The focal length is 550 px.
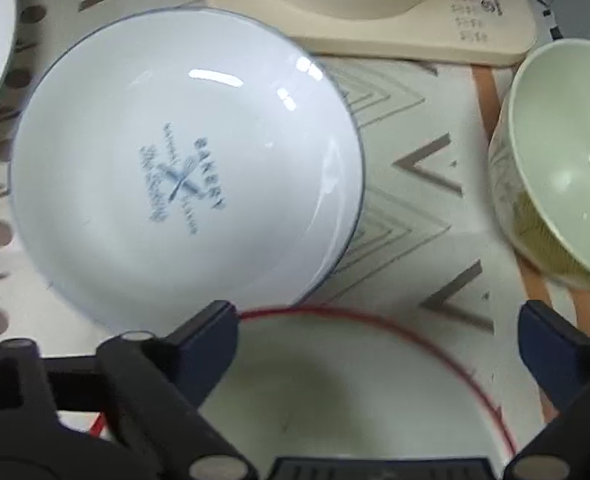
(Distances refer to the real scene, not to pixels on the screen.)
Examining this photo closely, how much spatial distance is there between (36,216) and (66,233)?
0.060 ft

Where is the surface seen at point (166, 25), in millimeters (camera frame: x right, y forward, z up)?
(-72, 275, 112)

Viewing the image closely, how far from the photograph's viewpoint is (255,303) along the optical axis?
264mm

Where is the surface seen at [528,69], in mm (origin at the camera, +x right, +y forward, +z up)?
(121, 261, 89)

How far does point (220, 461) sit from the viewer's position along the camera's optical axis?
67 mm

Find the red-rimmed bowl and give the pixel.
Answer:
(355, 379)

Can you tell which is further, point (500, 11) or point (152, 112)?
point (500, 11)

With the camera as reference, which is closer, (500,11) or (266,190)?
(266,190)

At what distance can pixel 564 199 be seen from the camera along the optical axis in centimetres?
32.0

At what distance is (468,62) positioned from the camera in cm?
32.5

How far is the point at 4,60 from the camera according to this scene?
0.24m

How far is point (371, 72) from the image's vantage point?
32.0 centimetres

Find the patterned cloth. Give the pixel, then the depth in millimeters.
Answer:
(431,157), 313 millimeters

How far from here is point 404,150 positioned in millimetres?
310

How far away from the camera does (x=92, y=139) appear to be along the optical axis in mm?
273

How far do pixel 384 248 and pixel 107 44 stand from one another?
0.598 feet

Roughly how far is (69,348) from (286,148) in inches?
5.97

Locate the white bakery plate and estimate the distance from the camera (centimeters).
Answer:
[186, 164], 28.1 centimeters

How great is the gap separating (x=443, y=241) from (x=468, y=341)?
0.06 metres

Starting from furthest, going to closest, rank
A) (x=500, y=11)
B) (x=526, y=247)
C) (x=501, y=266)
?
(x=500, y=11) → (x=501, y=266) → (x=526, y=247)
